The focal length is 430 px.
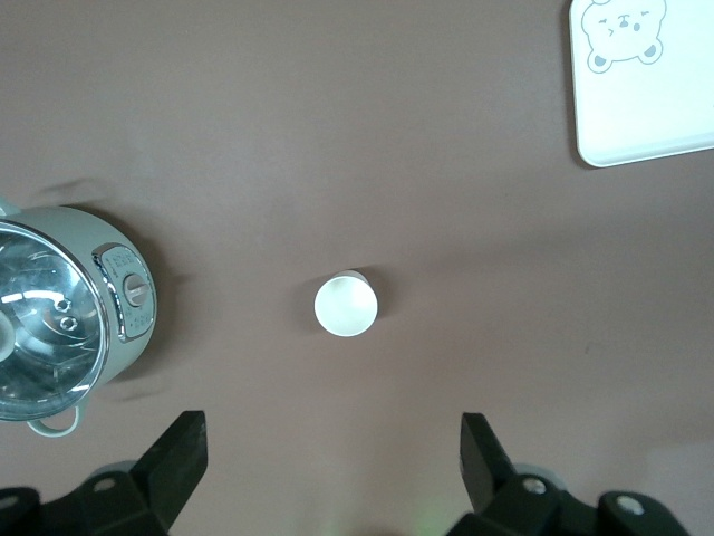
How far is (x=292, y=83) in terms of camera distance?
55.3 centimetres

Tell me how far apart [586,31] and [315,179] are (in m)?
0.386

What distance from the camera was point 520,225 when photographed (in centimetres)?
59.0

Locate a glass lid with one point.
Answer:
[56, 324]

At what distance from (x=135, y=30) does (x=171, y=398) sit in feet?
1.665

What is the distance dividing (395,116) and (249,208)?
0.753 feet

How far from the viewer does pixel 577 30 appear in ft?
1.748

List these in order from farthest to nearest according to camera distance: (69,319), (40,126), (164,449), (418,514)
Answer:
(418,514) > (40,126) > (69,319) > (164,449)

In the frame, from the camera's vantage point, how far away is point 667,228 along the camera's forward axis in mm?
589

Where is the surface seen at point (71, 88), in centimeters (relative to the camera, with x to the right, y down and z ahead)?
(-37.5, -23.9, 55.7)

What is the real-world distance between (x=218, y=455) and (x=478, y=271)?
19.12 inches

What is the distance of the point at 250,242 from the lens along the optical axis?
0.599 meters

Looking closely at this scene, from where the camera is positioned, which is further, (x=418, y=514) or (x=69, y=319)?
(x=418, y=514)

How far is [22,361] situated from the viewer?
0.534m

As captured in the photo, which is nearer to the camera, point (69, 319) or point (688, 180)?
point (69, 319)

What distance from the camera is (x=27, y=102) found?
0.561m

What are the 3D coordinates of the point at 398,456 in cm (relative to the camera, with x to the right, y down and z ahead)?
(5.9, 28.4, 66.8)

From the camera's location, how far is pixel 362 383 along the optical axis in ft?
2.109
